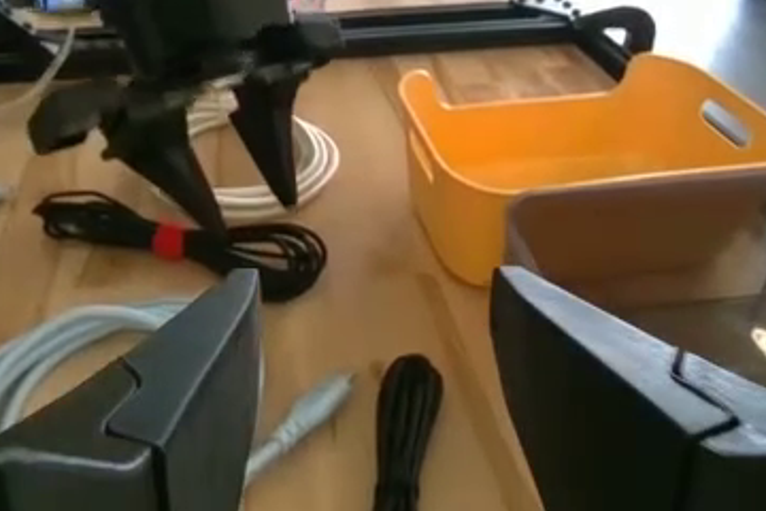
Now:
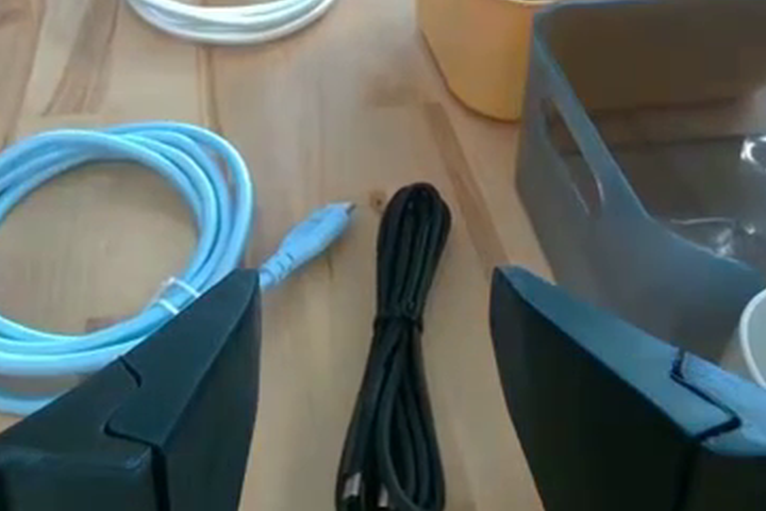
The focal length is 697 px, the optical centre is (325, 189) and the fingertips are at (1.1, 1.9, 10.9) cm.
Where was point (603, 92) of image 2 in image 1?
[575, 264]
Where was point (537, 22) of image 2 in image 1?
[509, 210]
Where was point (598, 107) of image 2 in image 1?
[573, 277]
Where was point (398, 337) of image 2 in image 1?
[396, 506]
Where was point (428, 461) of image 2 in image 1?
out of view
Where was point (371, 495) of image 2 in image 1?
out of view
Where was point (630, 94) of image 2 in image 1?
[600, 265]
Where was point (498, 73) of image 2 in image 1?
[483, 249]
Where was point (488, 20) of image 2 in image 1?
[469, 204]
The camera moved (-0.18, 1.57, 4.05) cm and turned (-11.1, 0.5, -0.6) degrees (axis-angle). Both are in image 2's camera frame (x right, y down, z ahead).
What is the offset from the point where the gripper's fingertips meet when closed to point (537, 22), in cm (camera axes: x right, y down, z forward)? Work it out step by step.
Match in image 1: (509, 210)
Lens distortion: small
Corrected for the turn = (509, 210) rotated by (11.1, -0.5, 0.6) degrees = (505, 76)
Shift in y = 76 − 22 = 54 px
Pixels from centre = 76 − 189 = -113 px
Depth = (focal length × move down − pixels from centre × move ahead) ÷ shift = (697 × 1.57 − (-113) × 4.05) ÷ 54 = (1094.29 − (-457.65)) ÷ 54 = 1551.94 ÷ 54 = 28.7 cm
Right of the camera = (x − centre x) × depth ÷ focal length = (537 − 325) × 28.7 ÷ 697 = 8.7 cm
Down from the camera = (y − centre y) × depth ÷ focal length = (22 − 189) × 28.7 ÷ 697 = -6.9 cm
Offset = (right, down, depth) − fingertips = (8.7, -6.9, 28.7) − (1.1, 1.9, 10.9) = (7.6, -8.8, 17.8) cm
Between the fingers? no
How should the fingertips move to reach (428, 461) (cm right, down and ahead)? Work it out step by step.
Match in image 1: out of view, so can't triangulate
Depth ≈ 21.7 cm
Right of the camera = (x − centre x) × depth ÷ focal length = (428 − 325) × 21.7 ÷ 697 = 3.2 cm
Down from the camera = (y − centre y) × depth ÷ focal length = (461 − 189) × 21.7 ÷ 697 = 8.5 cm
Offset = (right, down, depth) − fingertips = (3.2, 8.5, 21.7) − (1.1, 1.9, 10.9) = (2.1, 6.6, 10.8) cm
Between the fingers? no
